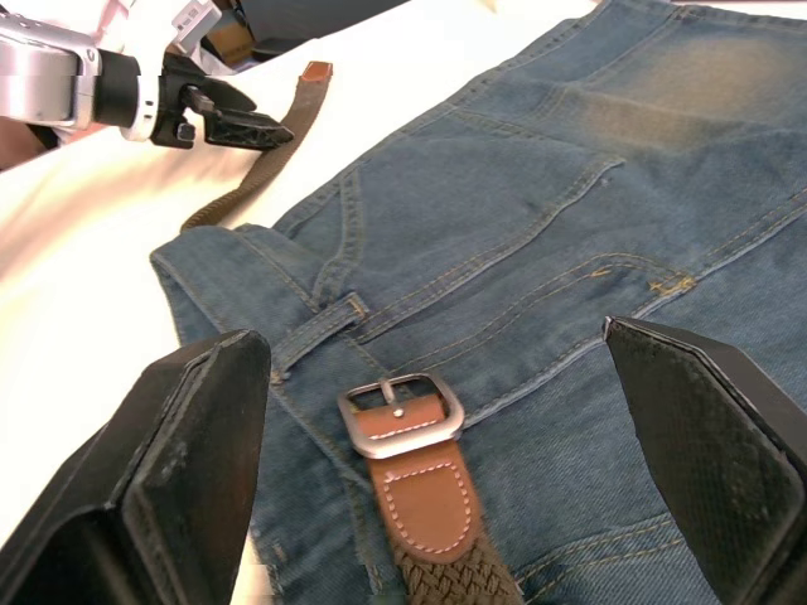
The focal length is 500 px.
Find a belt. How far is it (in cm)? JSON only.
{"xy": [447, 557], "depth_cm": 15.7}
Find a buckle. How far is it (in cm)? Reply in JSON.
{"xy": [447, 429], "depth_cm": 18.9}
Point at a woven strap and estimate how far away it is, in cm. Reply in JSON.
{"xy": [312, 85], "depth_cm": 47.9}
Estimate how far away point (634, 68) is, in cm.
37.9
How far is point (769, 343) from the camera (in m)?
0.19
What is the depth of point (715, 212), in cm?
24.4
